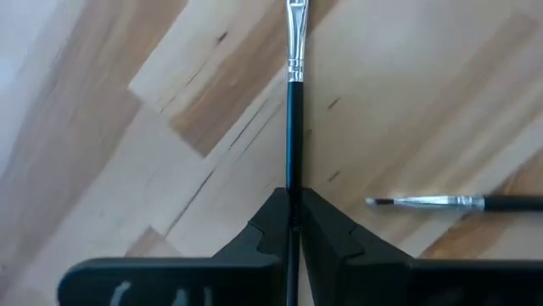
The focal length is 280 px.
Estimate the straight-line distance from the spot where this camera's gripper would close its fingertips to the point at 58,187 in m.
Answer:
0.099

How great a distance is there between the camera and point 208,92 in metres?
0.098

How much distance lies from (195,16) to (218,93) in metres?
0.027

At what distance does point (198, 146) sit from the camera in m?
0.101

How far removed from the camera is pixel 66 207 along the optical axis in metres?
0.113

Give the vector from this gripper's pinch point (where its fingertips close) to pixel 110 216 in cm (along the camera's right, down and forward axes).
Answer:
(-7.6, 0.6, 0.1)

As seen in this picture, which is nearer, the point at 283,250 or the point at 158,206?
the point at 283,250

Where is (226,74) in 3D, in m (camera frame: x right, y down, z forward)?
(-0.016, -0.028, 0.096)

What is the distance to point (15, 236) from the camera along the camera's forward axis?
119mm

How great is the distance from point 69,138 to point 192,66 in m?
0.058

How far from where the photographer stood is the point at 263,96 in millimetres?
96

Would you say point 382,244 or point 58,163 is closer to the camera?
point 382,244

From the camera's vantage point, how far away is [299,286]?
106 millimetres

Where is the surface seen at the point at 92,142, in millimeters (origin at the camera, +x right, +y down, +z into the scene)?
(-71, -5, 107)

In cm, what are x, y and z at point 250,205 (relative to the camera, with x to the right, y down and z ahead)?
(-0.8, 1.8, 10.2)

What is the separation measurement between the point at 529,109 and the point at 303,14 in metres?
0.077

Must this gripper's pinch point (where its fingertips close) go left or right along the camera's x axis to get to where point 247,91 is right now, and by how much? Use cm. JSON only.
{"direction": "left", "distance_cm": 1.9}

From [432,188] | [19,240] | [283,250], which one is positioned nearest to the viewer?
[283,250]

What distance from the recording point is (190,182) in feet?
0.341

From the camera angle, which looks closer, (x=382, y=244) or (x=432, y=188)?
(x=382, y=244)

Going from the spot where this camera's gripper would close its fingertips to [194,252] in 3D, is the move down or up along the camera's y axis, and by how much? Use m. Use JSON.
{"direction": "down", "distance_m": 0.019}

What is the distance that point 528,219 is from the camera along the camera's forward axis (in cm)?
9.1

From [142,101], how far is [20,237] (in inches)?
3.32

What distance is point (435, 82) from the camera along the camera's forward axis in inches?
3.46

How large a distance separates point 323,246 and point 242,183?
0.135 ft

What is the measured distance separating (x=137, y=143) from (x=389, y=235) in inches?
3.89

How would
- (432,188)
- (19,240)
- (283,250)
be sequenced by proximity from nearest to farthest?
(283,250) → (432,188) → (19,240)
